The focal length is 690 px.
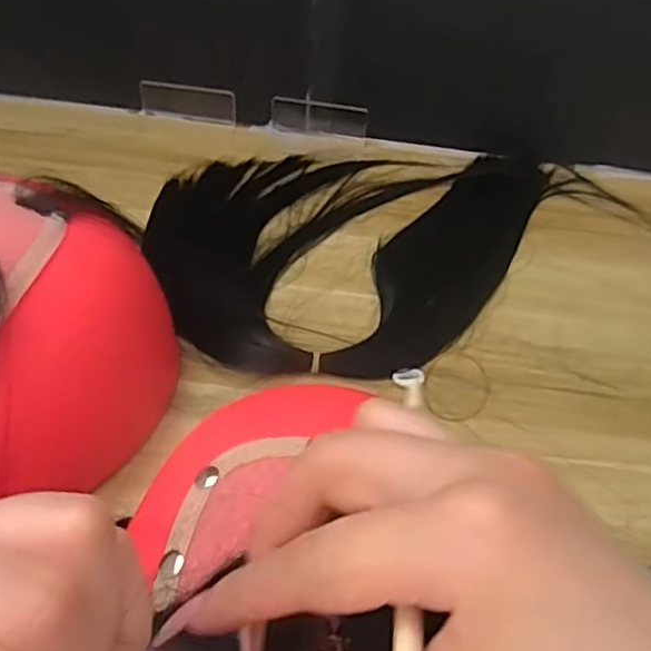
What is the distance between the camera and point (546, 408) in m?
0.419

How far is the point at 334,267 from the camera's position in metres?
0.482

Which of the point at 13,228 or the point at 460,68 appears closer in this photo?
the point at 13,228

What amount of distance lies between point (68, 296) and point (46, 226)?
0.120 feet

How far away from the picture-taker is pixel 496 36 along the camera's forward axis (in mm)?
681

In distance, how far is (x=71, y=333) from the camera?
0.316 meters

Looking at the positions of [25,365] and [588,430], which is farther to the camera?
[588,430]

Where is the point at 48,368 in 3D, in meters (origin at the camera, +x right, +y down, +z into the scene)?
(-0.123, 0.019, 0.306)

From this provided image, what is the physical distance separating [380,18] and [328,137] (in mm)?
152

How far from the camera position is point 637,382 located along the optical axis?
43.1cm

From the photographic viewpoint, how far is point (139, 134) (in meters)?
0.563

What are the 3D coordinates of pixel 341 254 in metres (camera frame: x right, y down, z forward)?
(0.011, -0.051, 0.492)

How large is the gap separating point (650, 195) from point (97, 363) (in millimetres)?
450

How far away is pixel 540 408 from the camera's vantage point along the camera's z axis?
1.374 feet

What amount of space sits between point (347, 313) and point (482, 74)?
0.378 meters

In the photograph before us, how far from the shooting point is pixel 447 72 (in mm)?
693

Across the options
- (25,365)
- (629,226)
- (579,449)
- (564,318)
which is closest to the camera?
(25,365)

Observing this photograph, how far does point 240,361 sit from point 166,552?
0.659ft

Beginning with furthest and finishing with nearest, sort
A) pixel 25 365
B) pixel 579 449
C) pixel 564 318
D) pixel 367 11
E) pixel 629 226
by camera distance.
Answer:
pixel 367 11 → pixel 629 226 → pixel 564 318 → pixel 579 449 → pixel 25 365

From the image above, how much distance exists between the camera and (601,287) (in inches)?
19.01

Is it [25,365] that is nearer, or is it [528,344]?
[25,365]

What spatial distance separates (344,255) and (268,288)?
0.205ft

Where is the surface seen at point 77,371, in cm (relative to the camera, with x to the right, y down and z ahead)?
(-11.5, 2.1, 31.7)
